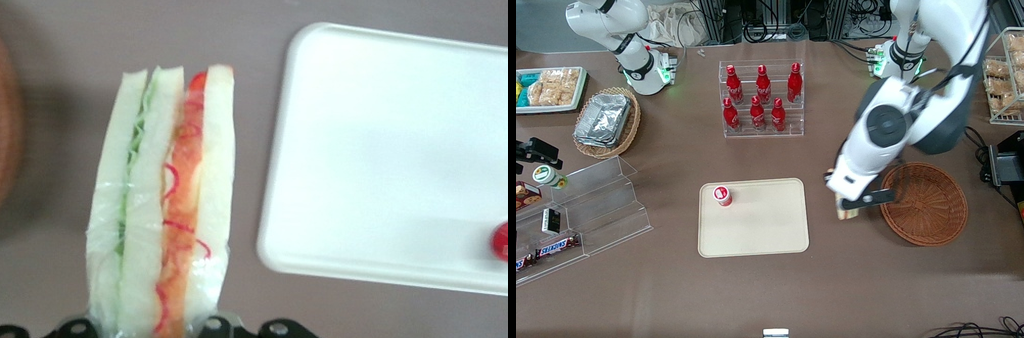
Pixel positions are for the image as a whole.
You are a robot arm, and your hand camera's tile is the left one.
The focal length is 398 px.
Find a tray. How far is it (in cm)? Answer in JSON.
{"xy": [392, 143], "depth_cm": 41.2}
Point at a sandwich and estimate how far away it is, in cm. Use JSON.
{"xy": [163, 214], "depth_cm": 12.4}
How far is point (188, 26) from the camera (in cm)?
38.8
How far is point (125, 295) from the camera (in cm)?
11.3
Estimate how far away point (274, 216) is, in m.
0.430
